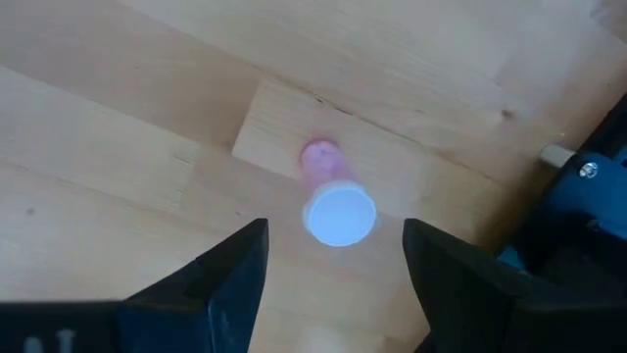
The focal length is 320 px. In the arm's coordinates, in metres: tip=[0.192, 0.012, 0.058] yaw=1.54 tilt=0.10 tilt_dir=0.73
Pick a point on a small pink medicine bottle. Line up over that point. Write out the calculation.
Small pink medicine bottle: pixel (340, 209)
Going straight down, the gripper lands at: (339, 211)
Offset right in the picture ≈ 0.001 m
Offset up in the picture ≈ 0.000 m
Picture right, in the arm's axes = (cos(yaw), sin(yaw)) = (cos(1.54), sin(1.54)) = (0.031, 1.000)
Picture up, in the arm's axes = (-sin(yaw), cos(yaw)) = (-1.000, 0.031)
Move = offset right · picture right + offset up · picture up = 0.001 · (0.031, 1.000) + 0.000 · (-1.000, 0.031) = (0.000, 0.001) m
Target = tip + move = (0.192, 0.012) + (0.000, 0.001) = (0.192, 0.013) m
Distance to move = √(0.000² + 0.001²) = 0.001 m
Already lined up (within 0.02 m)? 0.001 < 0.02, so yes
